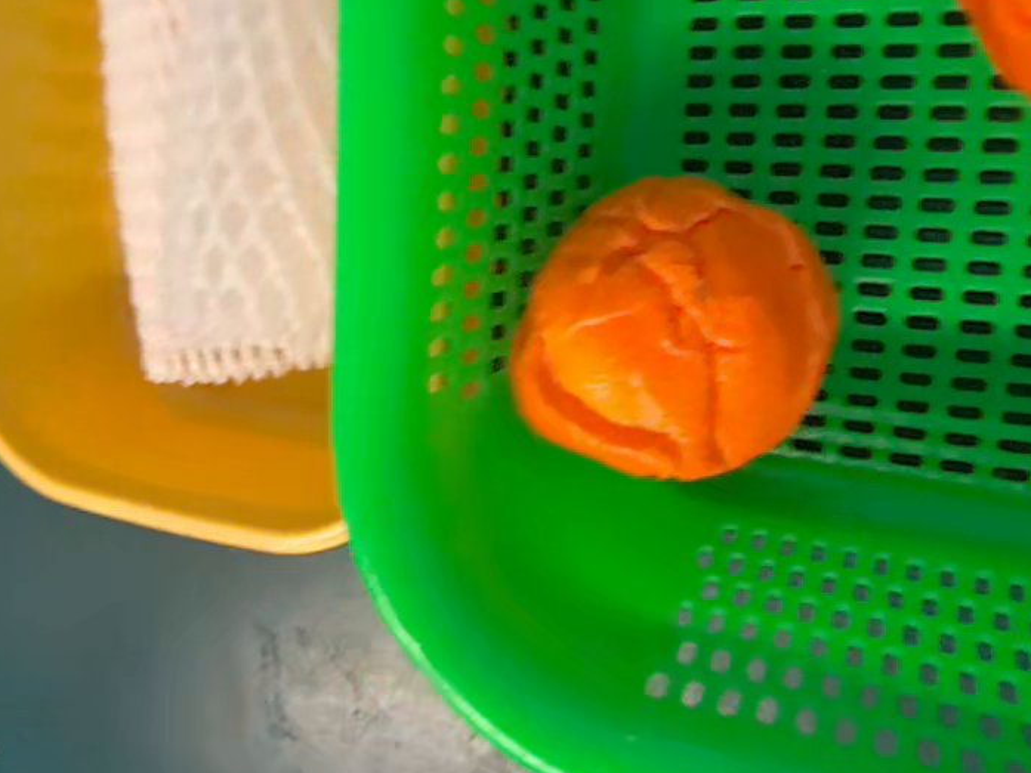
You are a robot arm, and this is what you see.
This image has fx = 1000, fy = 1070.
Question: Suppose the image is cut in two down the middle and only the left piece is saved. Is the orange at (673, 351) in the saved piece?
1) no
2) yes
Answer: 1

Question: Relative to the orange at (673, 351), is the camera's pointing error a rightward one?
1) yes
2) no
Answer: 2

